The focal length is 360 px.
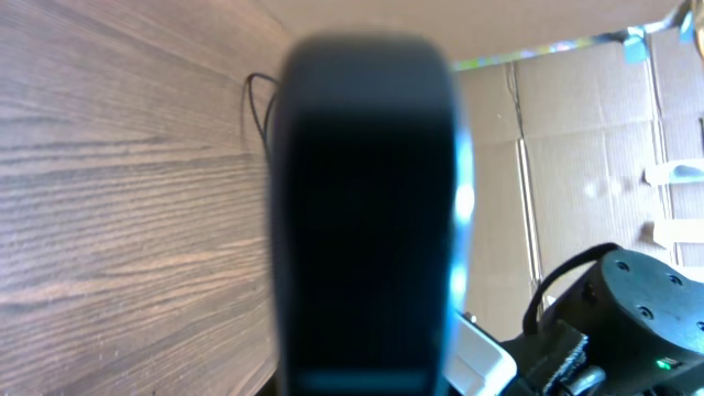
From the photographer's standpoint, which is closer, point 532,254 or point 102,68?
point 102,68

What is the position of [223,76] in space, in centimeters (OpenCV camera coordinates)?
(-16.8, -15.9, 46.2)

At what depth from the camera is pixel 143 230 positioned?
0.321 metres

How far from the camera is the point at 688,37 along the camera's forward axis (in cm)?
83.7

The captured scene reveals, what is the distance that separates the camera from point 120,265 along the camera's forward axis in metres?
0.296

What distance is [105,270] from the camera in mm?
282

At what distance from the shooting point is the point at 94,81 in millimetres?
292

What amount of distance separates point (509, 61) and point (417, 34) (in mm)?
346

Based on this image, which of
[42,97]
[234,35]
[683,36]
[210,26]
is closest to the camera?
[42,97]

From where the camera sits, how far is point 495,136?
96.8 cm

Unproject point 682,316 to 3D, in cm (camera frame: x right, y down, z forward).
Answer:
(15.3, 5.5, 16.5)

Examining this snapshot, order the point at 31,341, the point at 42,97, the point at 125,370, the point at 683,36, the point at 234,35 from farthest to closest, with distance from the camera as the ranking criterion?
the point at 683,36 → the point at 234,35 → the point at 125,370 → the point at 42,97 → the point at 31,341

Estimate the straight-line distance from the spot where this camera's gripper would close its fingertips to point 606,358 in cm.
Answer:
15.4

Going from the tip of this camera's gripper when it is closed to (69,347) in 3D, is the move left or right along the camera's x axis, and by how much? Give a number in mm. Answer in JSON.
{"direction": "left", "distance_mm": 201}

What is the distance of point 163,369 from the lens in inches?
12.70

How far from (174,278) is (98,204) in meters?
0.102

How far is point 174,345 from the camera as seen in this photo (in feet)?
1.107

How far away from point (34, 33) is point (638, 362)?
420 mm

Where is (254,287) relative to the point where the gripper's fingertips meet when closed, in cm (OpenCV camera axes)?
(-12.9, 8.3, 37.5)

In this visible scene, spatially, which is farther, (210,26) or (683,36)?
(683,36)

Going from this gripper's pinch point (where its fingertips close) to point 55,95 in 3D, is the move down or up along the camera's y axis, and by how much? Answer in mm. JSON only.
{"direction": "up", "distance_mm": 111}

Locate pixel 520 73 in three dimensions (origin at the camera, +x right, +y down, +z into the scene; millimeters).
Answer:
(447, -335, 947)

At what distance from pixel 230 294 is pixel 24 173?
23.9 cm

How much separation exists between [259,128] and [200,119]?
0.123 metres

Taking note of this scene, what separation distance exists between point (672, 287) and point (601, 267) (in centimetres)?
3.5

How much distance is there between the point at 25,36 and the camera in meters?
0.249

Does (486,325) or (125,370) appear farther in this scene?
(486,325)
